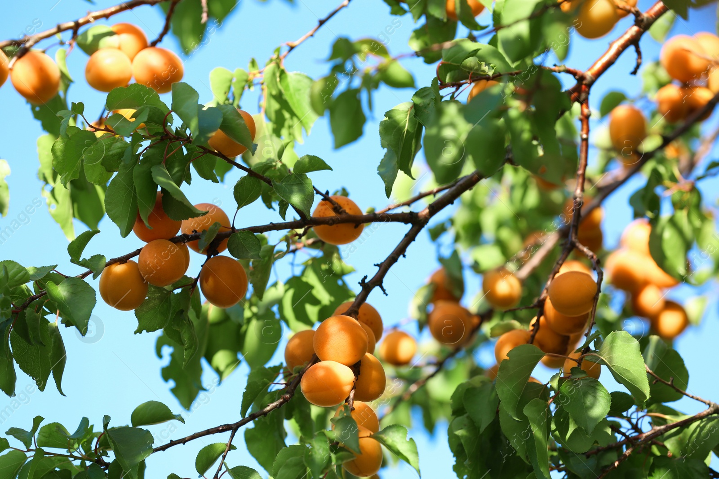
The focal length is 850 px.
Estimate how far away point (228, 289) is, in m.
0.71
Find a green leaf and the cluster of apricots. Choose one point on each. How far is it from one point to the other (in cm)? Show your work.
Green leaf: pixel (153, 414), depth ≈ 69.8 cm
Cluster of apricots: pixel (174, 261), depth ≈ 67.3 cm
Difference in the image plane ≈ 12.8 cm
Depth difference = 69.8 − 67.3 = 2.5 cm
Distance = √(difference in the image plane² + depth difference²) = √(12.8² + 2.5²) = 13.0 cm
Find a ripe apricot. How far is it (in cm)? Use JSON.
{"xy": [326, 384], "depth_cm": 66.7}
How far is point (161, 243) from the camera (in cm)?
67.3
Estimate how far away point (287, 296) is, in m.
0.98
